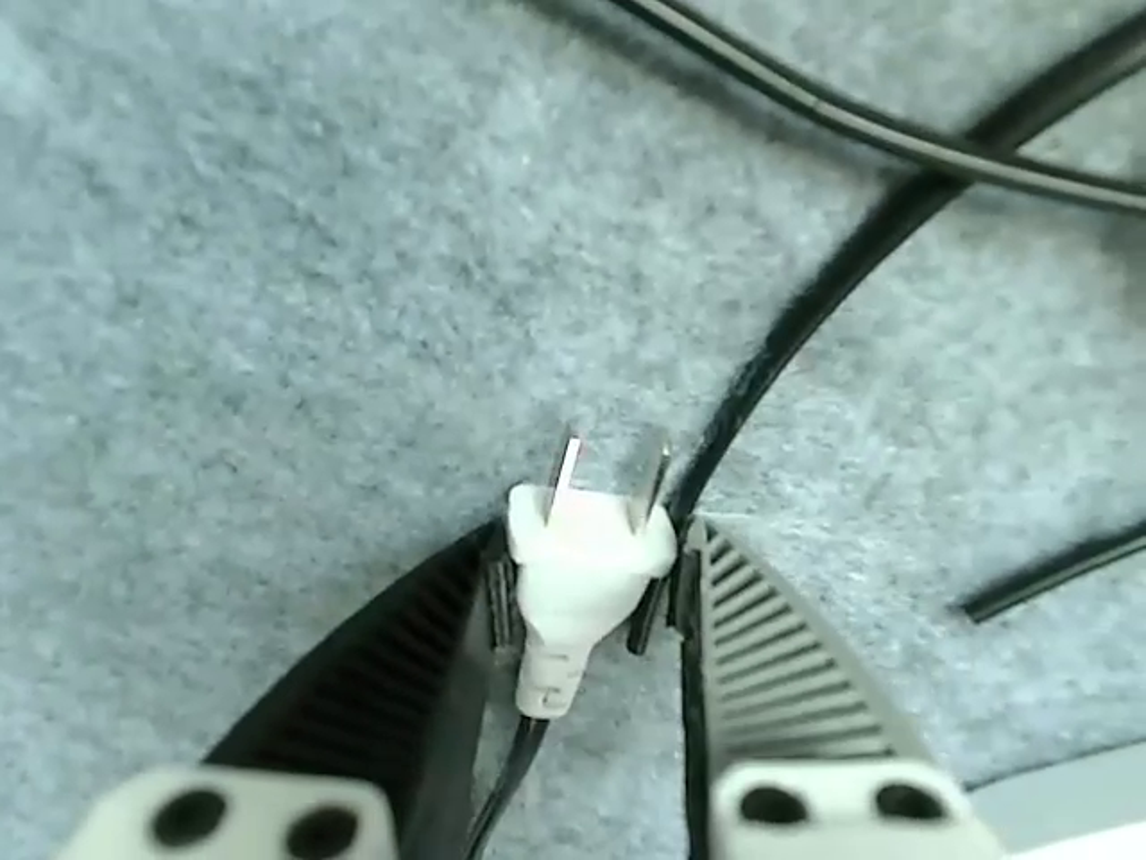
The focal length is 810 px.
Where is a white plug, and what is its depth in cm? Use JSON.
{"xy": [586, 547], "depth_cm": 11.6}
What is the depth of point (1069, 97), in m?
0.086
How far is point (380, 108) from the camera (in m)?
0.093
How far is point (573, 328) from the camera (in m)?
0.105
